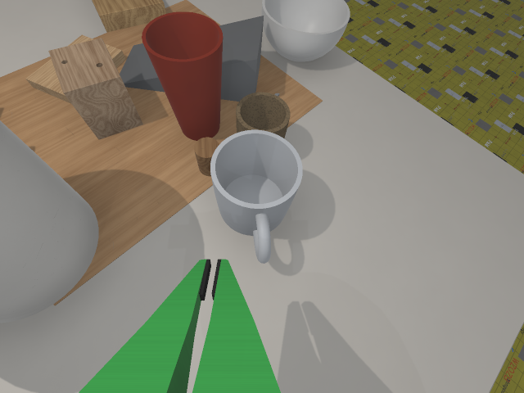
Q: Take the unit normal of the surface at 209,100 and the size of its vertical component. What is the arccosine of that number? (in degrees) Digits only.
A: 85
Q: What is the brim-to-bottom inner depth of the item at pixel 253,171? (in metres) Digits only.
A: 0.068
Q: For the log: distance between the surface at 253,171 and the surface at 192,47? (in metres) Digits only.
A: 0.136
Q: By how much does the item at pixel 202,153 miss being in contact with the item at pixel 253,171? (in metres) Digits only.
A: 0.015
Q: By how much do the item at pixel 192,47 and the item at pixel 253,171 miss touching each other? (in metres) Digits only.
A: 0.053
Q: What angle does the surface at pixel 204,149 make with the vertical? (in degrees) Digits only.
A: 90
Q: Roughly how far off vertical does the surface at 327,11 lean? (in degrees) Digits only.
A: 13
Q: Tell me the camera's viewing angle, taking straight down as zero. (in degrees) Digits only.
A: 26
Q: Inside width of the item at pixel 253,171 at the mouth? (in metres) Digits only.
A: 0.068
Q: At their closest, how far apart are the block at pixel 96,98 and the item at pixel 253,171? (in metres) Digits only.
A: 0.127
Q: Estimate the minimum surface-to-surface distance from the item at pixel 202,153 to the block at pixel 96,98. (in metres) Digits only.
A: 0.087
